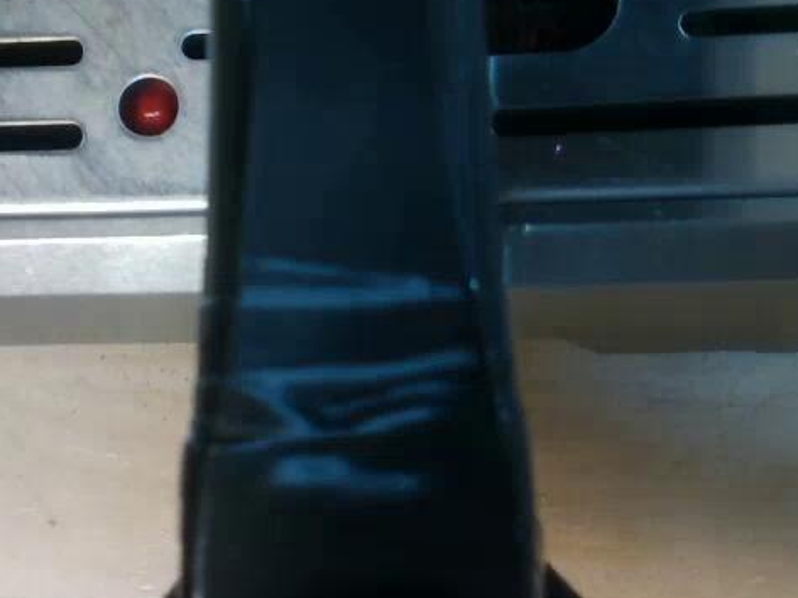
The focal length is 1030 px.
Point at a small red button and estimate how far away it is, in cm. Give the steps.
Position in the image: (147, 102)
Opposite edges: (149, 76), (149, 135)
Size in the image = 135 - 76 = 59 px
Physical size ≈ 1.1 cm
Depth = focal length * physical size / size in the image = 1030 * 1.1 / 59 = 19.2 cm
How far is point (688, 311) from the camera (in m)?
0.20
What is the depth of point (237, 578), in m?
0.07
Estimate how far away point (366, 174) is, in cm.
8.5
